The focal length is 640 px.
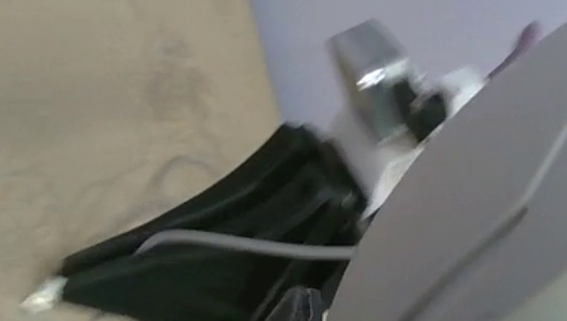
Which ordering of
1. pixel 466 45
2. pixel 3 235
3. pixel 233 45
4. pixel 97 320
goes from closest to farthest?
pixel 3 235
pixel 97 320
pixel 466 45
pixel 233 45

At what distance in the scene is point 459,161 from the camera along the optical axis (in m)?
0.08

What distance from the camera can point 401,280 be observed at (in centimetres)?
7.3

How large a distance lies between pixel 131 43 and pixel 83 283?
1.104 ft

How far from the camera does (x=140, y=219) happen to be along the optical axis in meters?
0.56

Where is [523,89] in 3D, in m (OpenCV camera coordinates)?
(0.029, -0.009, 0.074)

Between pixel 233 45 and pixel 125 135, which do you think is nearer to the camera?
pixel 125 135

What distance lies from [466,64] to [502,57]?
0.04 metres

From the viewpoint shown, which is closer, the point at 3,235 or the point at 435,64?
the point at 3,235

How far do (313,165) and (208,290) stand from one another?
7.4 cm

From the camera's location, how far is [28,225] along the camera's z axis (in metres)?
0.48

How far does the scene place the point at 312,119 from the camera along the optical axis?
740 mm

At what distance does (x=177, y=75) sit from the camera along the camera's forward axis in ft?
2.04

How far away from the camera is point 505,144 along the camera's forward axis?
7.0cm

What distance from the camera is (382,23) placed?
669 mm

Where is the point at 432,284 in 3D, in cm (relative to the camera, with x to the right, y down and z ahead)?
(1.6, 1.3, 6.7)

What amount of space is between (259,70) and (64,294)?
46.7 cm

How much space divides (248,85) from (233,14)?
76mm

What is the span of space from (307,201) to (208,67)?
1.309 feet

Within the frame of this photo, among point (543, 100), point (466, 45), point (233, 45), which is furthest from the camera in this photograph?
point (233, 45)

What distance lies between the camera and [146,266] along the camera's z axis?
0.28 metres

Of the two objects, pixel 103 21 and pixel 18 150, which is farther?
pixel 103 21

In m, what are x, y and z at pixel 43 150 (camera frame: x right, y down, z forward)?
(-0.172, -0.006, 0.498)
